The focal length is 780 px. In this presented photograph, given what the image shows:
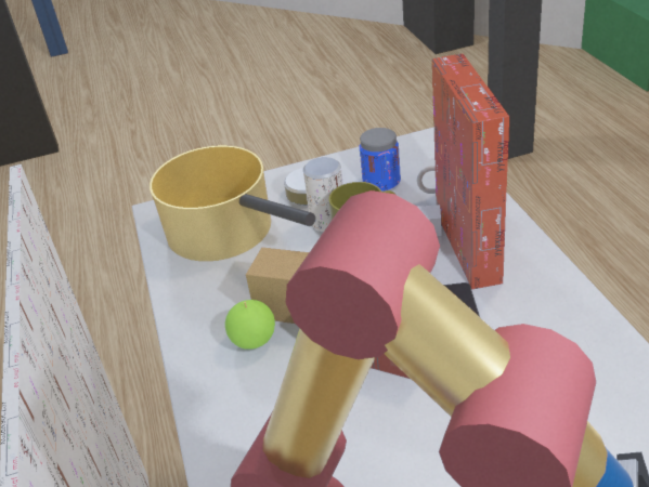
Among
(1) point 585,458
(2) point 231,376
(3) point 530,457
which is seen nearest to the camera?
(3) point 530,457

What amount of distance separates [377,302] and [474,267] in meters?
0.661

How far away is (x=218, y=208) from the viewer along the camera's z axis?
1.296 m

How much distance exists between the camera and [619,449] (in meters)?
0.973

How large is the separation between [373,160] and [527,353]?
89.0 centimetres

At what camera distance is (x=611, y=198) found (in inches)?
106.33

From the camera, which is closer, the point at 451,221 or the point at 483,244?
the point at 483,244

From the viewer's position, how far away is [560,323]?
3.787ft

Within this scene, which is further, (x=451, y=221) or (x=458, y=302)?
(x=451, y=221)

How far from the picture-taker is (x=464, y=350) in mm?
569

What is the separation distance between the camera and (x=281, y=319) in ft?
3.997

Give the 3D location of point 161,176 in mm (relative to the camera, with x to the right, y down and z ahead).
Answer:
(-293, -120, 1414)

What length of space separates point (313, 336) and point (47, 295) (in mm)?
841

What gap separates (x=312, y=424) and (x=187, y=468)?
1.169 feet

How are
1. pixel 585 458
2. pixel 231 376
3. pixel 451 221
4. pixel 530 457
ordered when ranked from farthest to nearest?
pixel 451 221 → pixel 231 376 → pixel 585 458 → pixel 530 457

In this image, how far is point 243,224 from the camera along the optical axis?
134.0 cm

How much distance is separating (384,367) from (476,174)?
0.301 metres

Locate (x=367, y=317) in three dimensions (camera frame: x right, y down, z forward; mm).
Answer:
(32, 55, 586)

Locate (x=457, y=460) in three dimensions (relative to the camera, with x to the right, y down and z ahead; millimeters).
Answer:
(96, 156, 565)

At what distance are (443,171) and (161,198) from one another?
51.0 centimetres

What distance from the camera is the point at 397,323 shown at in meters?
0.577

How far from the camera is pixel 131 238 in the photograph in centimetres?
282.8
